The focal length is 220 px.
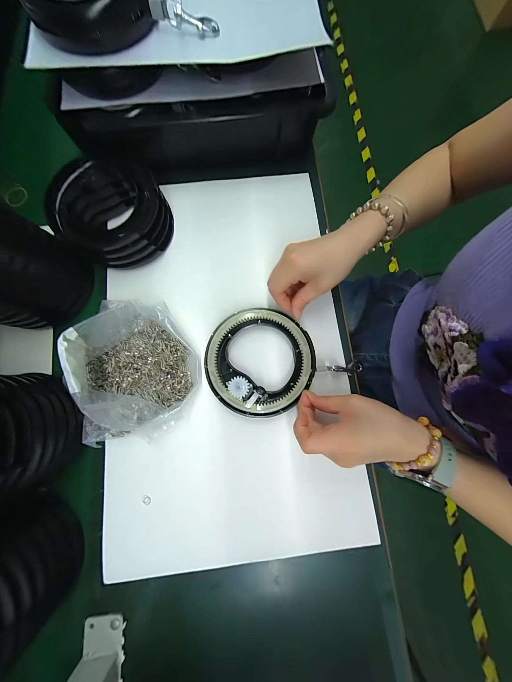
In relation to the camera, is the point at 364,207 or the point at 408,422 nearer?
the point at 408,422

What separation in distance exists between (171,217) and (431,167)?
1.114 feet

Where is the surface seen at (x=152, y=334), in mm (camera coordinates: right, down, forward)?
(-128, -8, 272)

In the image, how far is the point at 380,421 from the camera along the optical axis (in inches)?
8.23

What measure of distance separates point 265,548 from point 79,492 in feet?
0.772

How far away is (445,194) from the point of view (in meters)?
0.274

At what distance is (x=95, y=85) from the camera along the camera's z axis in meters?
0.254

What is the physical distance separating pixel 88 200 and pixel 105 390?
246 mm

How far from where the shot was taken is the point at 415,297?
354 mm

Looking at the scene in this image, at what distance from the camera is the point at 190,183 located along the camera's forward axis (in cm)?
33.6

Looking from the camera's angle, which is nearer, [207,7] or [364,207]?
[364,207]

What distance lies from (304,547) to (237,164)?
533 millimetres

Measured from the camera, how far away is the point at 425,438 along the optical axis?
0.207 meters

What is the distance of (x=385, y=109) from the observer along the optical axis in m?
1.285

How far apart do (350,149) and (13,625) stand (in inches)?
73.94

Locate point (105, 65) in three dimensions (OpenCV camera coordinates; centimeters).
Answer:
(-16.1, -29.4, 23.4)

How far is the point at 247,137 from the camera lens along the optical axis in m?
0.328

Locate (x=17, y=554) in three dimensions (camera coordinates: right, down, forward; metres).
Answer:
(-0.216, 0.194, 0.199)

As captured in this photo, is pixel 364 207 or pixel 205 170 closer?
pixel 364 207

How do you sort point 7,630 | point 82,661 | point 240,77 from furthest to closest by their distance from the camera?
point 240,77
point 82,661
point 7,630

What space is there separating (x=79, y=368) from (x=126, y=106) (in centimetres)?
31.9

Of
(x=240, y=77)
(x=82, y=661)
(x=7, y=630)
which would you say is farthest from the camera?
(x=240, y=77)

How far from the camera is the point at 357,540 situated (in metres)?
0.249
